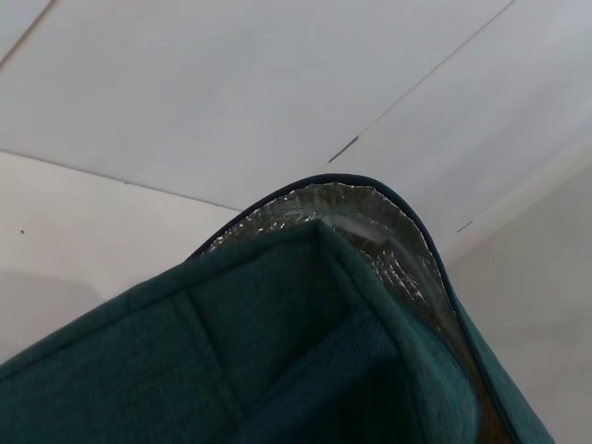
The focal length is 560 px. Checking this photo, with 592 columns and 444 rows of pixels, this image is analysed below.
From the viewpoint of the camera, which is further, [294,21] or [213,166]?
[213,166]

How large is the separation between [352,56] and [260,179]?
6.44 inches

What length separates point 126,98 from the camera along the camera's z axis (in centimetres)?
39.1

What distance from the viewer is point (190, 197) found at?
1.795 ft

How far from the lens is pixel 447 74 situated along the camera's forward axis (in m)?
0.607

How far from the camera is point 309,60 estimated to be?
462 millimetres

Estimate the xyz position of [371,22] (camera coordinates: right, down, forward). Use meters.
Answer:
(0.066, -0.165, 0.463)

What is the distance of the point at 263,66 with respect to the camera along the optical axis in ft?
1.433

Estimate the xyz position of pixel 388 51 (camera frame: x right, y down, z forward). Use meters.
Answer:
(0.089, -0.157, 0.511)

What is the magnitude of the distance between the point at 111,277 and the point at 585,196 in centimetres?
139.4

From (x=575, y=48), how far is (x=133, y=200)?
1.976 ft

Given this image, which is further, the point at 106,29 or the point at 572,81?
the point at 572,81

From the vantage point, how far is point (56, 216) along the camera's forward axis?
14.85 inches

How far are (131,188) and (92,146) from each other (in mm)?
69

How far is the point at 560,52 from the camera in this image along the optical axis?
0.718 m

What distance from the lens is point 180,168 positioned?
19.52 inches

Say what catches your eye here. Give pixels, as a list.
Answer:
- bag [278, 351]

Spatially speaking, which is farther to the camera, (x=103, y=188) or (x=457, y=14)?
(x=457, y=14)
